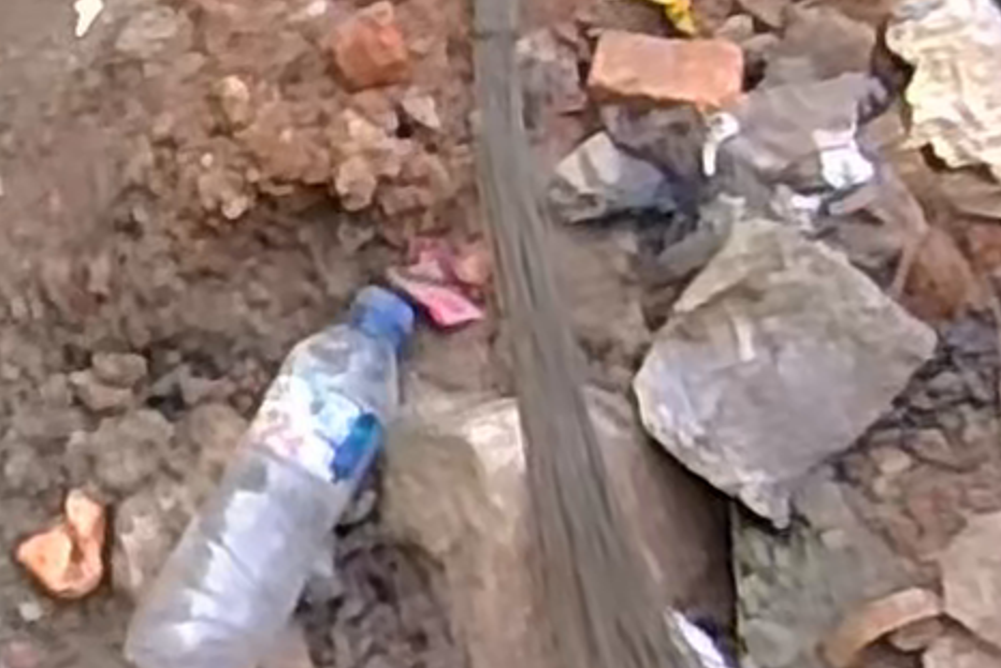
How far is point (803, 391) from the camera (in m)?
0.809
